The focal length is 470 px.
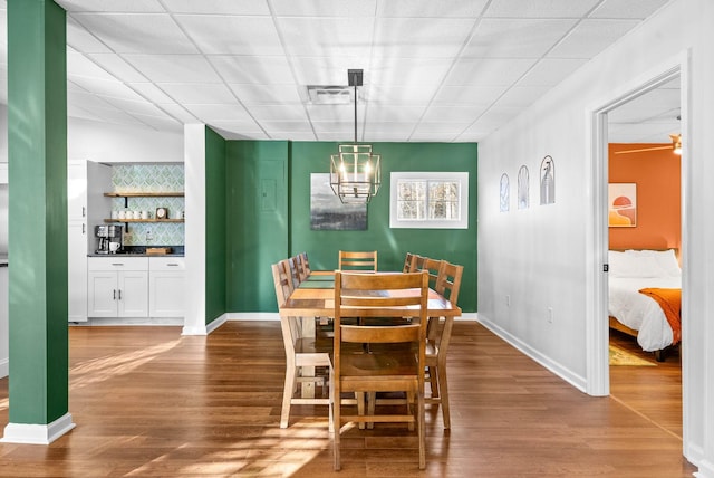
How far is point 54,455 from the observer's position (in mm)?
2459

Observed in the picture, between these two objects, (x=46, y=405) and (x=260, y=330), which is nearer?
(x=46, y=405)

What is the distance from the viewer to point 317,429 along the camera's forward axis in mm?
2811

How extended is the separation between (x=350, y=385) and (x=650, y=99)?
3.93 meters

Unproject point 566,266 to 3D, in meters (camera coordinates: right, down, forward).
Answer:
(1.69, 0.22, 3.77)

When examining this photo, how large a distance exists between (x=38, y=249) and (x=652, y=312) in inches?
191

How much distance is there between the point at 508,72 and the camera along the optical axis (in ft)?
11.9

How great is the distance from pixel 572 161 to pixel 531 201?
90 centimetres

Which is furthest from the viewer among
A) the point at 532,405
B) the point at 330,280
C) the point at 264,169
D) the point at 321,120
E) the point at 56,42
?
the point at 264,169

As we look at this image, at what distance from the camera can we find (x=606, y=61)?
321 cm

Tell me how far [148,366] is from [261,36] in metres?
2.92

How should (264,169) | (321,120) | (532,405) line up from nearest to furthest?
(532,405), (321,120), (264,169)

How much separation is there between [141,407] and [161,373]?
0.78 m

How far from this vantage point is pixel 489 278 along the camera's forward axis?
19.4 feet

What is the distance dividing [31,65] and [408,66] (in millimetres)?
2398

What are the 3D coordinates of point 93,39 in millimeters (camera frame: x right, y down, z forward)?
(-1741, -1314, 3074)

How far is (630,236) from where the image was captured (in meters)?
6.45

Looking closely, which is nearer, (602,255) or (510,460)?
(510,460)

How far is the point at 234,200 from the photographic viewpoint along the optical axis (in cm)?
629

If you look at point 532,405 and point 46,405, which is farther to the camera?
point 532,405

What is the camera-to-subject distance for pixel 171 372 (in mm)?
3934

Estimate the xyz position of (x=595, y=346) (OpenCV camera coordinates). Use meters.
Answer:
(1.72, 0.78, 3.37)

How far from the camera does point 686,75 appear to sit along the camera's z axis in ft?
7.90
